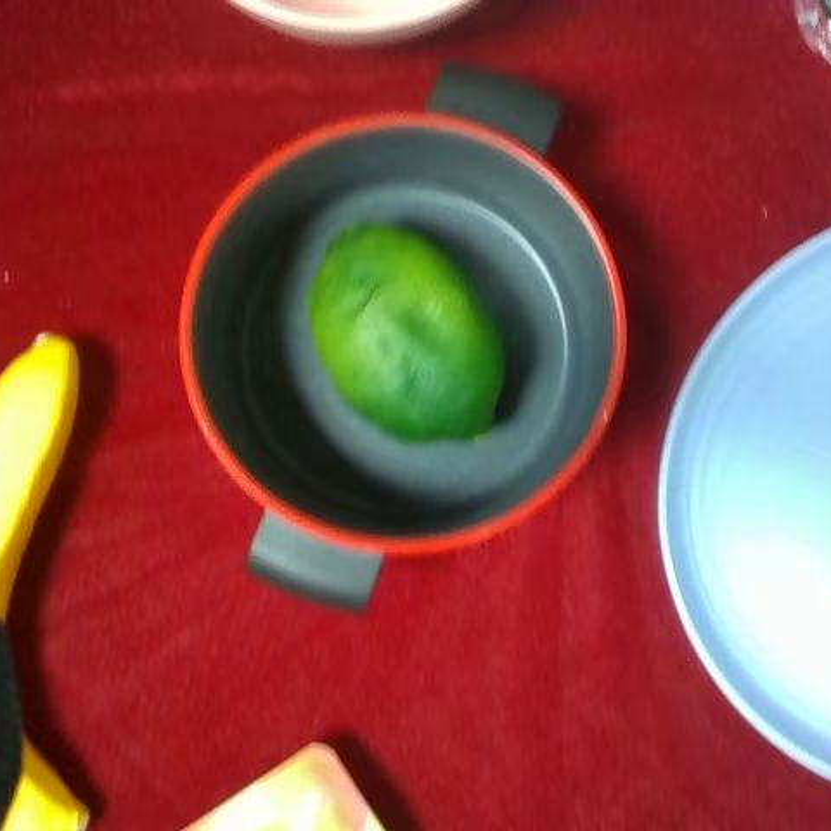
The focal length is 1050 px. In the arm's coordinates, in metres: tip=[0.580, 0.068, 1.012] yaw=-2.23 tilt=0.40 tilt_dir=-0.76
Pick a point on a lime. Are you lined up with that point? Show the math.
Lime: pixel (411, 350)
Where the gripper would land: (394, 499)
Gap right in the picture ~ 0.004 m
Gap up in the picture ~ 0.054 m
Picture right, in the arm's axes = (cos(yaw), sin(yaw)) = (cos(-2.23), sin(-2.23)) = (-0.612, -0.790)
Picture up, in the arm's axes = (-sin(yaw), cos(yaw)) = (0.790, -0.612)
Move = gap right * picture right + gap up * picture up = 0.004 * (-0.612, -0.790) + 0.054 * (0.790, -0.612) = (0.040, -0.036) m
New position = tip + move = (0.580, 0.068) + (0.040, -0.036) = (0.620, 0.032) m
Distance to move = sqrt(0.040**2 + (-0.036)**2) = 0.054 m
Lined up (within 0.02 m)? 0.054 >= 0.02, so no
